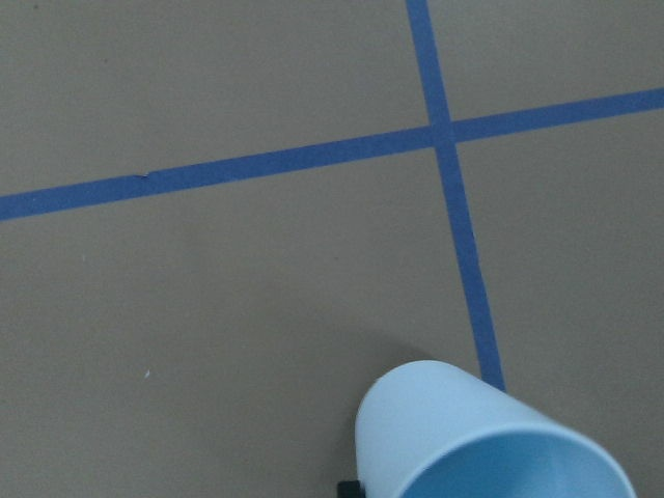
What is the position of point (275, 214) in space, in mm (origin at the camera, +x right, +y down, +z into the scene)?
(-43, -15, 217)

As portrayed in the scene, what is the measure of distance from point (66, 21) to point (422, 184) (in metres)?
0.165

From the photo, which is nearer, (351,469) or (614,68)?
(351,469)

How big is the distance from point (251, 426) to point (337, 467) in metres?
0.040

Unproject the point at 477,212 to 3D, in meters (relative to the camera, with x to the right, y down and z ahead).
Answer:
(0.046, -0.017, 0.230)

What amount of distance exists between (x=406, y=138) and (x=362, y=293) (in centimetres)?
7.2

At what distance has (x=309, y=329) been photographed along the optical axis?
217 millimetres

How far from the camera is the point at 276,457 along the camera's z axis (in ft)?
0.695

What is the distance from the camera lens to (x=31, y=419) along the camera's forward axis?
200mm

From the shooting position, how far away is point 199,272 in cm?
21.2

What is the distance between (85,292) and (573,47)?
0.244 m

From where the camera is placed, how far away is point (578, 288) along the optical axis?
0.235 metres

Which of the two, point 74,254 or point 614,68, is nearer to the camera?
point 74,254

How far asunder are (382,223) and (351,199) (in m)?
0.017

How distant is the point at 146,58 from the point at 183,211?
0.067 m

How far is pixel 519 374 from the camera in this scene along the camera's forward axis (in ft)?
0.749

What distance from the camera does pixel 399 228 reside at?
22.4 centimetres

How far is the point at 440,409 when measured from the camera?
6.32 inches

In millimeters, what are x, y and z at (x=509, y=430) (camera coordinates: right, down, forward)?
(43, 57, 161)

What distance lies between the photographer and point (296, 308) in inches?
8.52

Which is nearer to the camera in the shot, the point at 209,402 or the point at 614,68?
the point at 209,402
